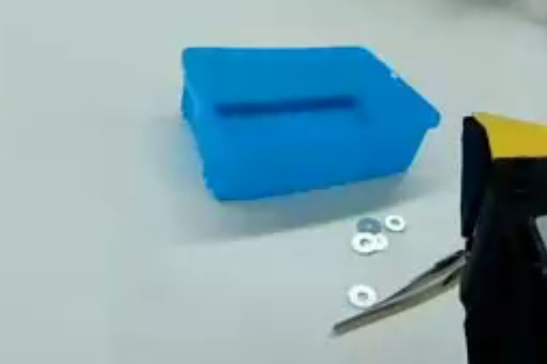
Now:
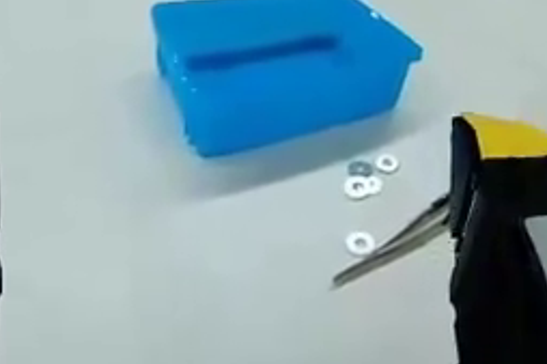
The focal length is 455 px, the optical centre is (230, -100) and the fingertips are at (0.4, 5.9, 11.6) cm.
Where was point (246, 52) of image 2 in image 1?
[270, 104]
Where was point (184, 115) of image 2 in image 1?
[203, 158]
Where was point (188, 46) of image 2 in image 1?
[215, 93]
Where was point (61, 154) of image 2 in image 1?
[76, 182]
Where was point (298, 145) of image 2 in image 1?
[311, 198]
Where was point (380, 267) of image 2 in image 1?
[380, 319]
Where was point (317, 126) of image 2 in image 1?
[331, 181]
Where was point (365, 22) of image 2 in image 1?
[386, 84]
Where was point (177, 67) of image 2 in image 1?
[202, 112]
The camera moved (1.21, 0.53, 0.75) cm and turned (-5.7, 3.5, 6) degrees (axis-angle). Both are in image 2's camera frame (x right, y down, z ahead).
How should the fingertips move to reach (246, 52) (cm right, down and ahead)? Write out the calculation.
Same point in image 1: (270, 104)
Lens distortion: too large to triangulate
Estimated depth ~ 35.6 cm
Right of the camera ~ 1.3 cm
Down from the camera ~ 12.4 cm
Offset = (right, down, depth) - fingertips = (1.3, 12.4, 35.6) - (0.4, 5.9, 11.6) = (0.9, 6.5, 24.0) cm
Between the fingers? no
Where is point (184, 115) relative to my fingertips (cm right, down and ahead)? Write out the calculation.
Same point in image 1: (203, 158)
Lens distortion: too large to triangulate
Estimated depth ~ 25.8 cm
Right of the camera ~ -2.9 cm
Down from the camera ~ 13.3 cm
Offset = (right, down, depth) - fingertips = (-2.9, 13.3, 25.8) - (0.4, 5.9, 11.6) = (-3.3, 7.4, 14.2) cm
Between the fingers? no
